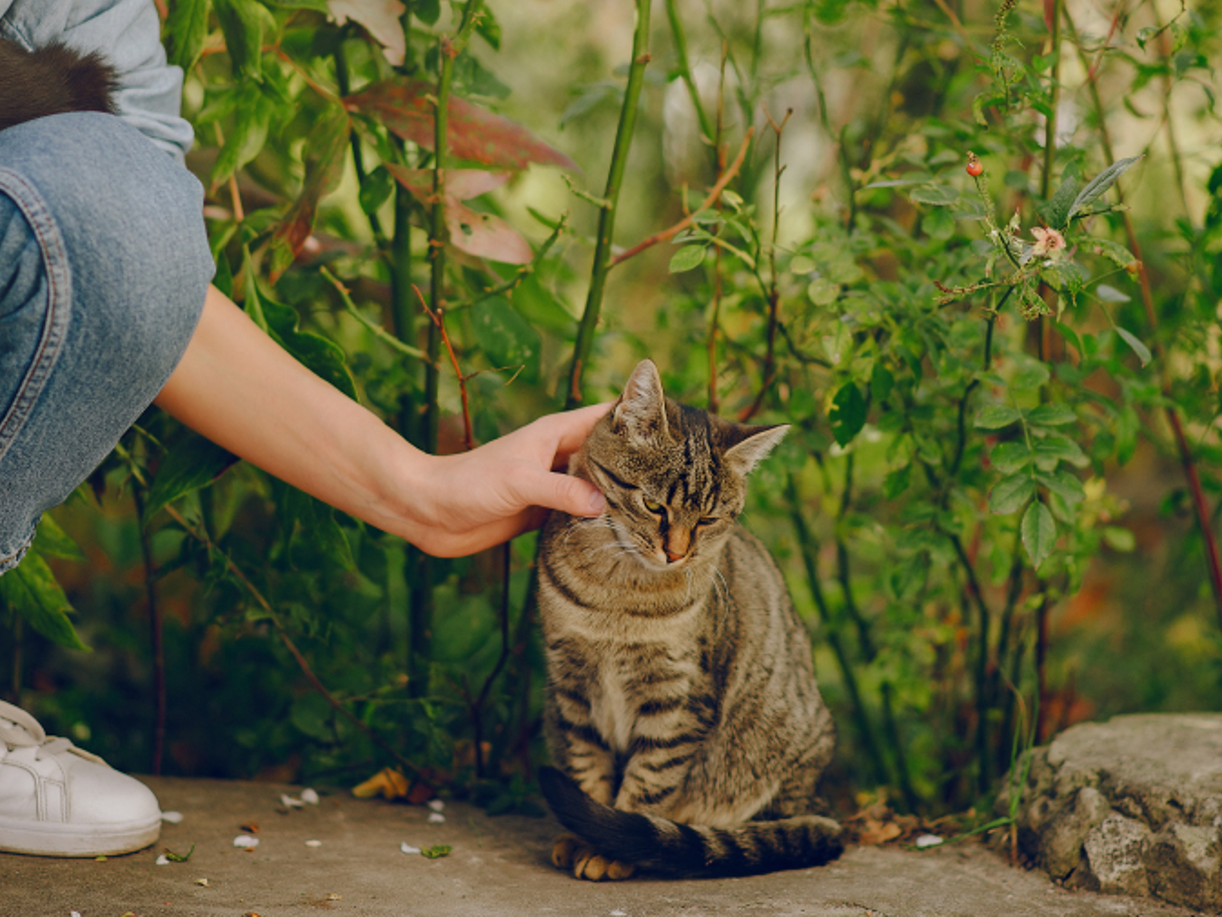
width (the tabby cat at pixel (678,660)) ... 0.164 m.
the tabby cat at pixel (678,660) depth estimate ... 0.886 m.
